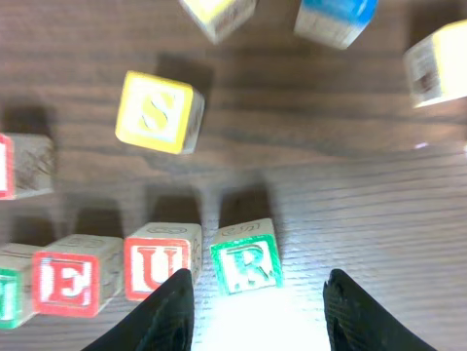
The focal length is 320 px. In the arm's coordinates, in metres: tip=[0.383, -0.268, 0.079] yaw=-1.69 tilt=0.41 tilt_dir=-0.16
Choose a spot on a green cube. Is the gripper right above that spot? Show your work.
Green cube: pixel (244, 248)
Going straight down, the gripper lands at: (252, 244)
Error right in the picture ≈ -0.004 m
Error up in the picture ≈ -0.001 m
Picture right, in the arm's axes = (cos(yaw), sin(yaw)) = (cos(-1.69), sin(-1.69)) = (-0.119, -0.993)
Picture up, in the arm's axes = (-sin(yaw), cos(yaw)) = (0.993, -0.119)
Move = error right · picture right + error up · picture up = -0.004 · (-0.119, -0.993) + (-0.001) · (0.993, -0.119) = (-0.001, 0.004) m
Goal = tip + move = (0.383, -0.268) + (-0.001, 0.004) = (0.382, -0.264) m
Length of the move = √((-0.001)² + 0.004²) = 0.004 m
Lined up (within 0.02 m)? 0.004 < 0.02, so yes
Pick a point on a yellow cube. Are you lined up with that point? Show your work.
Yellow cube: pixel (161, 103)
Going straight down, the gripper lands at: (252, 244)
Error right in the picture ≈ -0.041 m
Error up in the picture ≈ 0.064 m
Picture right, in the arm's axes = (cos(yaw), sin(yaw)) = (cos(-1.69), sin(-1.69)) = (-0.119, -0.993)
Picture up, in the arm's axes = (-sin(yaw), cos(yaw)) = (0.993, -0.119)
Move = error right · picture right + error up · picture up = -0.041 · (-0.119, -0.993) + 0.064 · (0.993, -0.119) = (0.068, 0.033) m
Goal = tip + move = (0.383, -0.268) + (0.068, 0.033) = (0.451, -0.235) m
Length of the move = √(0.068² + 0.033²) = 0.076 m
Lined up (within 0.02 m)? 0.076 ≥ 0.02, so no
